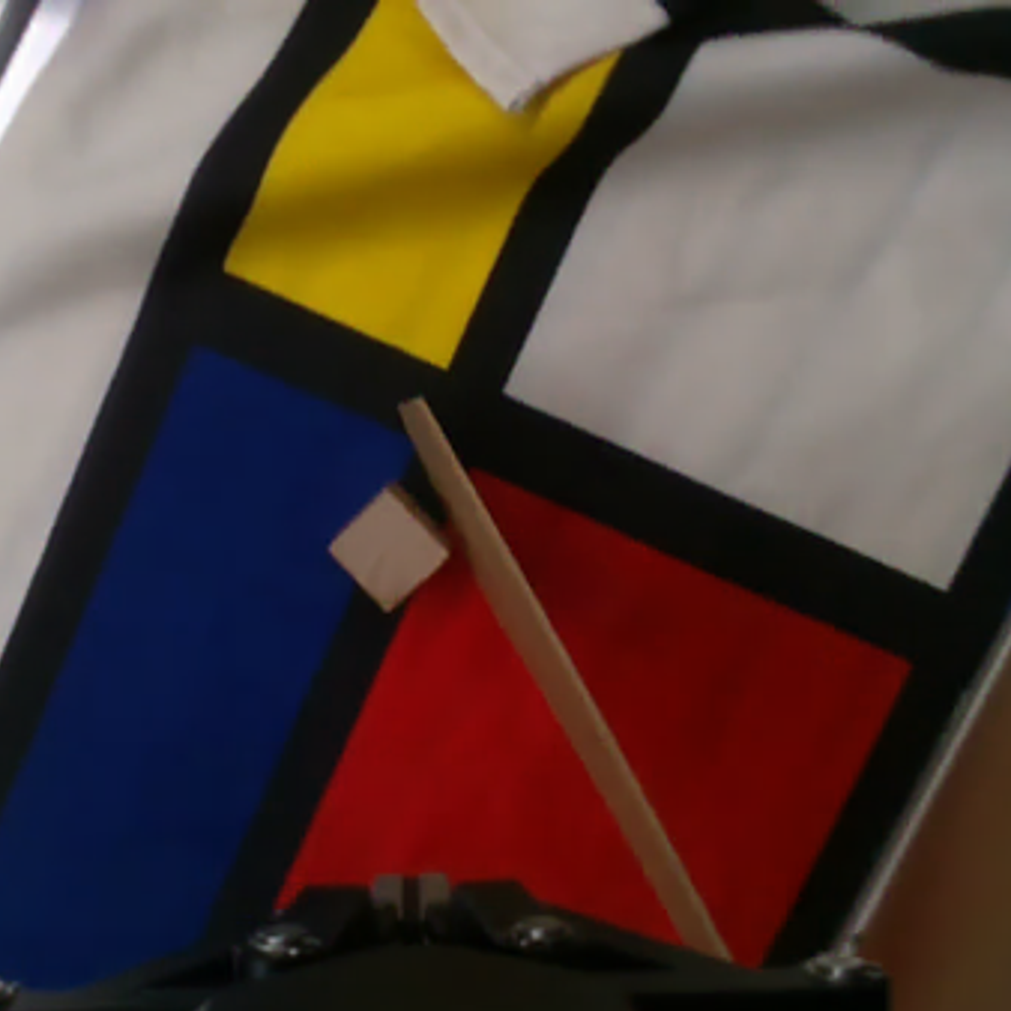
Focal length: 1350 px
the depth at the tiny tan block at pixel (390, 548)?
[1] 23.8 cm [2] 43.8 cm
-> 2
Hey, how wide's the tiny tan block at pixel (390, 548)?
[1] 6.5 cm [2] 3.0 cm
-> 2
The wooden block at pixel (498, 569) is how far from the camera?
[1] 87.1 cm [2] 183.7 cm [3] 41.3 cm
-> 3
